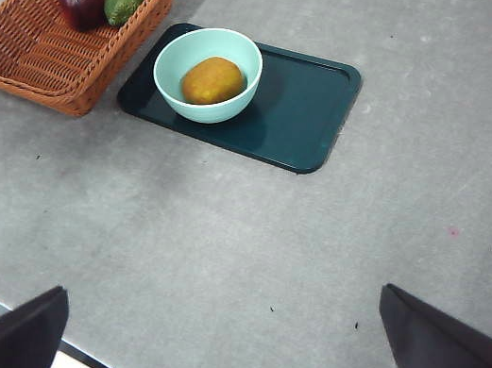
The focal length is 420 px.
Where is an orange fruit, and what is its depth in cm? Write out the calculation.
Pixel: (213, 79)
Edge pixels: (183, 93), (240, 70)
Size in the image = √((240 − 183)² + (93 − 70)²) = 61 px
Physical size ≈ 6.9 cm
Depth = focal length × physical size / size in the image = 420 × 6.9 / 61 = 47.5 cm
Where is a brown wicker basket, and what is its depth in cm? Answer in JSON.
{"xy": [38, 51], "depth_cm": 58.1}
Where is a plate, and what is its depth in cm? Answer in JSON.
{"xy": [301, 108], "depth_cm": 49.7}
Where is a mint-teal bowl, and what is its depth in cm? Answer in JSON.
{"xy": [174, 51], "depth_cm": 49.2}
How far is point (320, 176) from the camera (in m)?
0.45
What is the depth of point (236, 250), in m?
0.42
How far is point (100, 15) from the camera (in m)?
0.57
